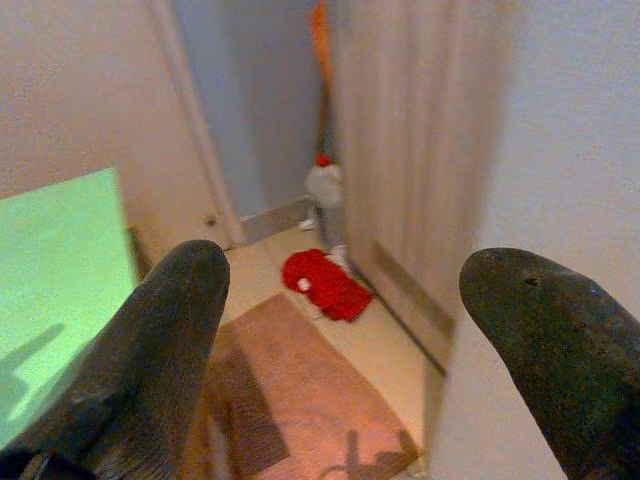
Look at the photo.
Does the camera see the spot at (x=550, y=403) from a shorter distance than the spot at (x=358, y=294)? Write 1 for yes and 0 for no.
1
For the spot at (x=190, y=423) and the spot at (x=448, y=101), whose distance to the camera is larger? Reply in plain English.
The spot at (x=448, y=101) sits farther back.
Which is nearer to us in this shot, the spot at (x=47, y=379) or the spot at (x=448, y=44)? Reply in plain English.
It's the spot at (x=47, y=379).
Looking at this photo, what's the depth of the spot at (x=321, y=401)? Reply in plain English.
It's roughly 32.9 inches from the lens.
